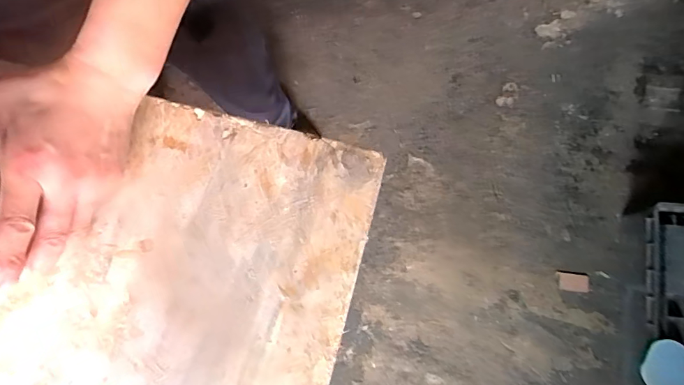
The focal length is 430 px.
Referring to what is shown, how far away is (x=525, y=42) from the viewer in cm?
119.6

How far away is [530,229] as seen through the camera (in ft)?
3.664

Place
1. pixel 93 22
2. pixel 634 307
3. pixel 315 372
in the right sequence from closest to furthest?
pixel 93 22 → pixel 315 372 → pixel 634 307

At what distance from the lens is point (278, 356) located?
35.0 centimetres

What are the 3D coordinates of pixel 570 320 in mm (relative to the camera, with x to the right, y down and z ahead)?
(580, 325, 1084)

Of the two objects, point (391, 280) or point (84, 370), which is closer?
point (84, 370)

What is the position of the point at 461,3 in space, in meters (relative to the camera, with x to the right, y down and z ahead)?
(0.350, -0.554, 1.249)

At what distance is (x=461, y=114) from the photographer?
1.177 metres

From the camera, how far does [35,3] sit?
385mm

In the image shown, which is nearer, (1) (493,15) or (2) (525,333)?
(2) (525,333)

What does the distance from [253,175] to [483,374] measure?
94.6 centimetres

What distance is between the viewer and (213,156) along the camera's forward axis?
1.224 ft

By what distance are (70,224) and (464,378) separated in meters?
1.008

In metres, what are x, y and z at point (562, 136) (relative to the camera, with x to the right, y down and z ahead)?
(0.584, -0.149, 1.133)

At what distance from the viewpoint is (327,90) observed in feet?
3.956

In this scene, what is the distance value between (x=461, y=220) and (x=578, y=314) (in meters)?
0.371

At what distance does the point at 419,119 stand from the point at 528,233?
0.420m

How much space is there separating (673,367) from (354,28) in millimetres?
1131

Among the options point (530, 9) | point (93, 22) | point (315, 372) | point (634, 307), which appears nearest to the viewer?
point (93, 22)

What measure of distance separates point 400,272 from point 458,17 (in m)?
0.755

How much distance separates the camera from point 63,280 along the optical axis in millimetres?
365

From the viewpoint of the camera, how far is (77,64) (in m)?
0.302

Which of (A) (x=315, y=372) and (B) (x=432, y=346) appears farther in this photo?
(B) (x=432, y=346)
